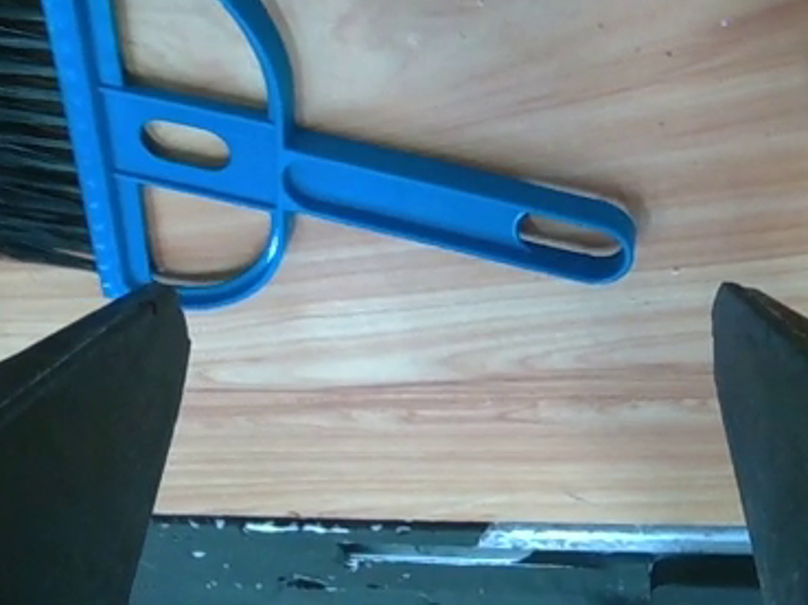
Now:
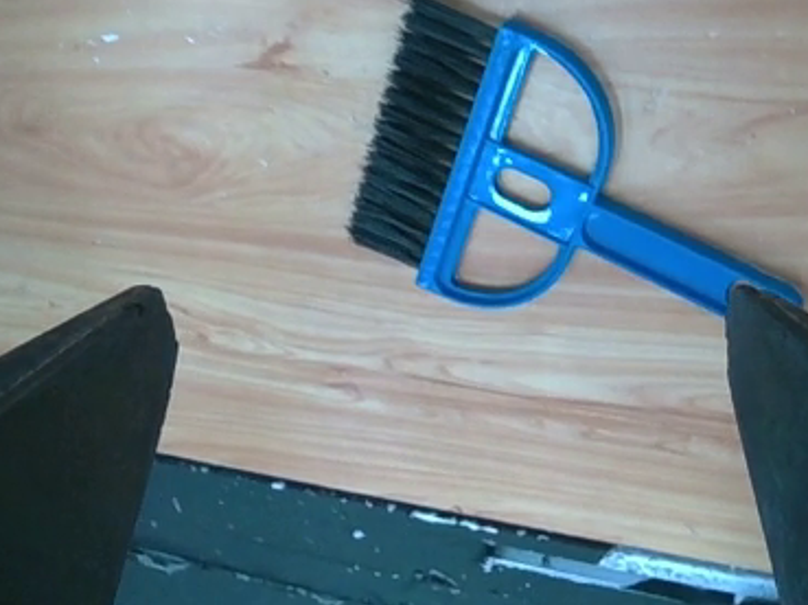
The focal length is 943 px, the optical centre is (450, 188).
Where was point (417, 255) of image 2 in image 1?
[86, 256]
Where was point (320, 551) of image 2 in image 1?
[166, 574]
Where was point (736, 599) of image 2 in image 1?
[652, 557]
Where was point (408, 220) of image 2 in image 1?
[52, 216]
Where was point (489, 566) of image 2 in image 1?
[355, 563]
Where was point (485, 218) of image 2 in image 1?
[154, 192]
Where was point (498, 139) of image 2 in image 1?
[116, 82]
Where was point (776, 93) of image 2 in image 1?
out of view
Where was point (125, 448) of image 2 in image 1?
on the gripper
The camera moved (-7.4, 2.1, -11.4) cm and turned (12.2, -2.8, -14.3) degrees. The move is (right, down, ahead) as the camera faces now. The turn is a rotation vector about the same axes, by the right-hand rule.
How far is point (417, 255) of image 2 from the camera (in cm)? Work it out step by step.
Match in image 1: (86, 256)
Lens distortion: small
Corrected for the turn = (86, 256) rotated by (-12.2, 2.8, 14.3) degrees = (98, 370)
Parallax in x = 98 - 417 = -319 px
Pixels from centre = 98 - 450 = -352 px
Depth = (focal length * move right - pixels from centre * move ahead) / parallax = (943 * (-7.4) - (-352) * (-11.4)) / (-319) = (-6978.2 - 4012.8) / (-319) = -10991 / (-319) = 34.5 cm
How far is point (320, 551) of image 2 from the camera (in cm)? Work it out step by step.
Match in image 1: (166, 574)
Lens distortion: small
Corrected for the turn = (166, 574) rotated by (-12.2, 2.8, 14.3) degrees = (67, 734)
Parallax in x = 67 - 320 = -253 px
Pixels from centre = 67 - 450 = -383 px
Depth = (focal length * move right - pixels from centre * move ahead) / parallax = (943 * (-7.4) - (-383) * (-11.4)) / (-253) = (-6978.2 - 4366.2) / (-253) = -11344.4 / (-253) = 44.8 cm
